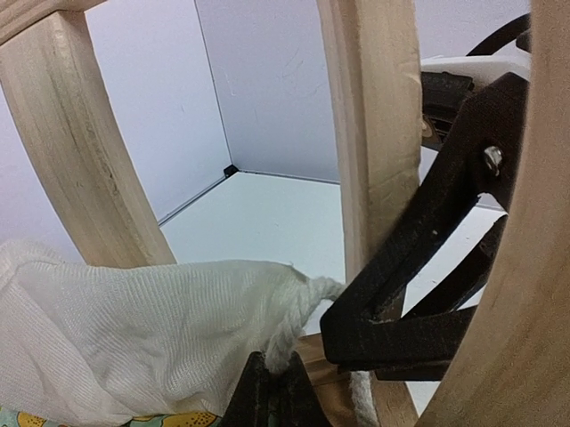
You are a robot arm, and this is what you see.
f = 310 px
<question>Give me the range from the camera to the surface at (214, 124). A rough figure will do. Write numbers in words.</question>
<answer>sixty-six centimetres</answer>
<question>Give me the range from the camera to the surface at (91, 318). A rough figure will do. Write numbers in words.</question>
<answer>twelve centimetres</answer>
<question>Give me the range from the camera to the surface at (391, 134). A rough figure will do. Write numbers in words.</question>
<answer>seven centimetres</answer>
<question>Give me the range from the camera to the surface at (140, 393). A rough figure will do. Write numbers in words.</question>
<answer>eleven centimetres</answer>
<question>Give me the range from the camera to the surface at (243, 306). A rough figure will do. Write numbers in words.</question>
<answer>twelve centimetres</answer>
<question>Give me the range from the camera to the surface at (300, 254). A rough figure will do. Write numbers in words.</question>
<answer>thirty-nine centimetres</answer>
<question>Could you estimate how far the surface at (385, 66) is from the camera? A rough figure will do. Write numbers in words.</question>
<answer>six centimetres</answer>
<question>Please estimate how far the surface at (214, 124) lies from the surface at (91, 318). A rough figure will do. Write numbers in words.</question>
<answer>sixty centimetres</answer>
